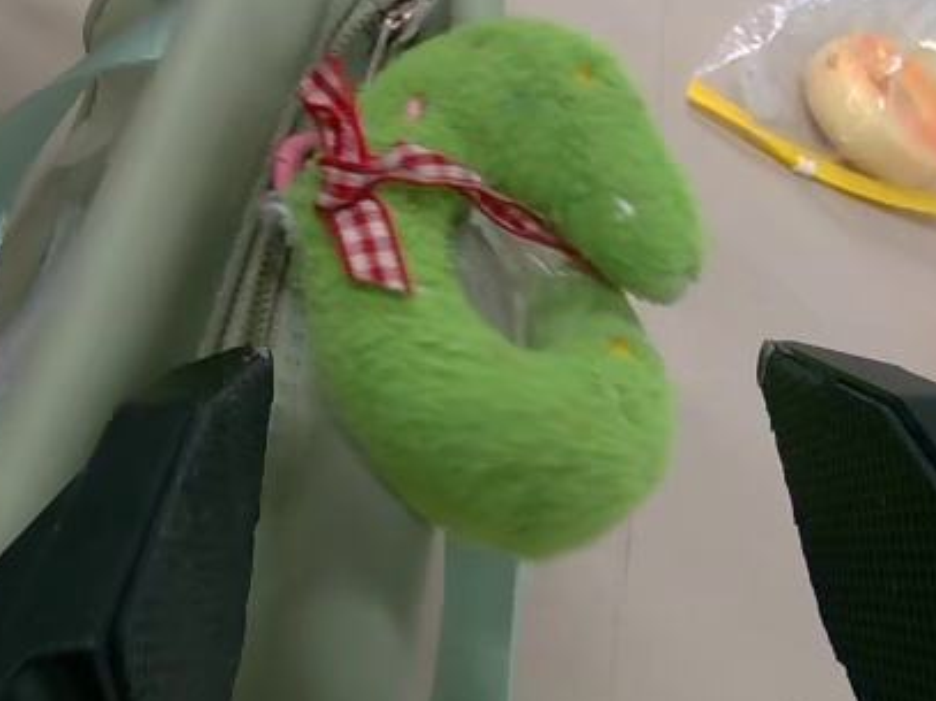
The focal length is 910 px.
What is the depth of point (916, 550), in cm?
7.2
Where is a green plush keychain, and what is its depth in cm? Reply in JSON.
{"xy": [527, 447], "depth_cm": 9.7}
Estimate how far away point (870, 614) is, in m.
0.080
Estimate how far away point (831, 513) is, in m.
0.091
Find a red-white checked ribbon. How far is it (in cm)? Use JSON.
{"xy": [359, 221], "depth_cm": 11.1}
